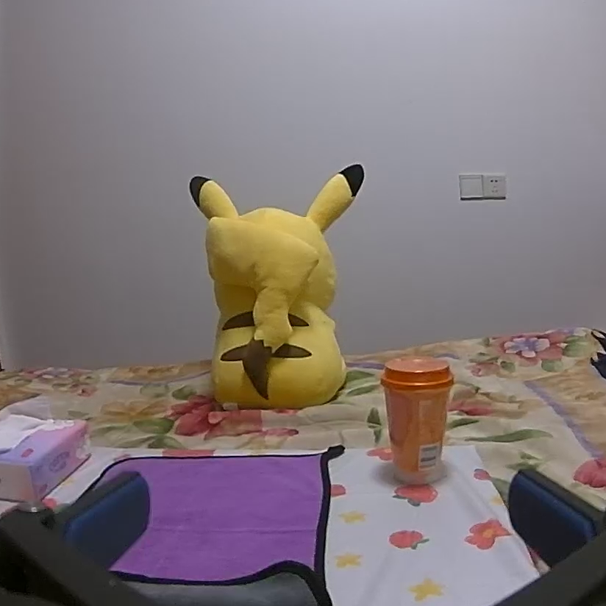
With columns numbered from the left edge, is the column shift that would bring the orange cup to the centre negative or positive? negative
If the right half of the photo were blacked out, could you still see the orange cup? no
